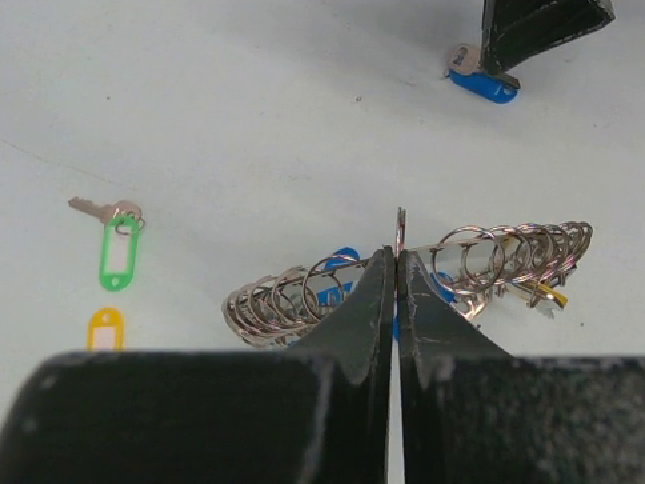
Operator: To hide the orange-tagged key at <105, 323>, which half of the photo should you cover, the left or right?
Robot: left
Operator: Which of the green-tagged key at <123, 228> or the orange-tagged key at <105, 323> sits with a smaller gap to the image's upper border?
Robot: the green-tagged key
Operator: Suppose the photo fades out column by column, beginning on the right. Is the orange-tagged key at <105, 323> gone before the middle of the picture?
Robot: no
